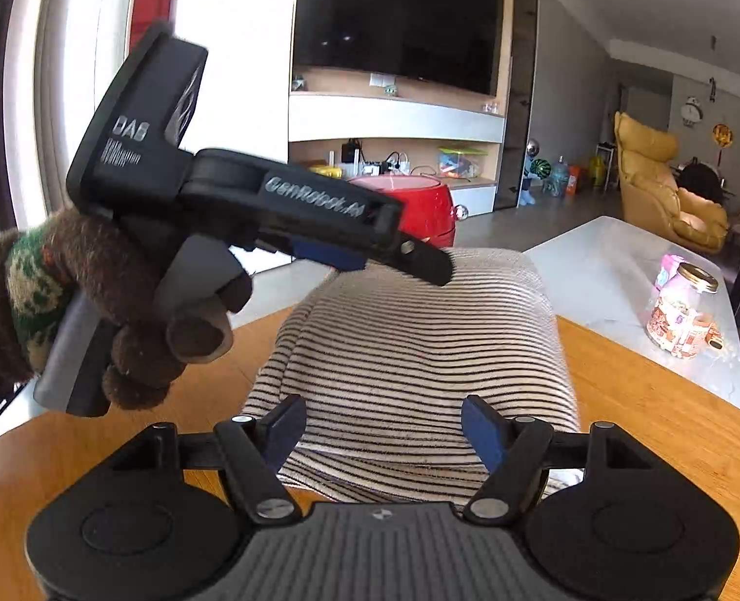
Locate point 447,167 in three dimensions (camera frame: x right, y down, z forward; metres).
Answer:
(0.534, -0.933, 2.391)

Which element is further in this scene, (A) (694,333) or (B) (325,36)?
(B) (325,36)

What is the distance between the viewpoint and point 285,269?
1.62 metres

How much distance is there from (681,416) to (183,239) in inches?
13.84

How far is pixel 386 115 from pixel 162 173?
1796 mm

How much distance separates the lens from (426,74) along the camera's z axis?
1.80 metres

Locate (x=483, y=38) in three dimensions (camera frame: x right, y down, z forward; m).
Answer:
(0.739, -1.776, 1.899)

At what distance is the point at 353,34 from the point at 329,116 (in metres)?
0.47

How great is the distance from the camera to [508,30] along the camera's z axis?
1.93 metres

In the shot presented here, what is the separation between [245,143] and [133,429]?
134.6cm

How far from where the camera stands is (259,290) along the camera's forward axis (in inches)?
56.75

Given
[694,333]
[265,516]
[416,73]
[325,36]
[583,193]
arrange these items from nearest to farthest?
[265,516]
[694,333]
[325,36]
[416,73]
[583,193]

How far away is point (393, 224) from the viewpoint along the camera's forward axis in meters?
0.13

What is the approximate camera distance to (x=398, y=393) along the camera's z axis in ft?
0.51

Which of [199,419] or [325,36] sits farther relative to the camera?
[325,36]

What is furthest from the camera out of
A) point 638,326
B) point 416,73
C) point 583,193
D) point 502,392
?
point 583,193

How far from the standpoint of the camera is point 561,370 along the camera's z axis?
165mm

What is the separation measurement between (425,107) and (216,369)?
6.394 feet

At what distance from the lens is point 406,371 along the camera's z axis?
16.3cm

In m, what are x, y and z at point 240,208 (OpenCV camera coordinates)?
(-0.045, -0.032, 0.118)

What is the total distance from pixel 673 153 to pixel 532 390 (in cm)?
286.4

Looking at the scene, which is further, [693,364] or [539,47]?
[539,47]

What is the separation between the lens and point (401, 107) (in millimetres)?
1693
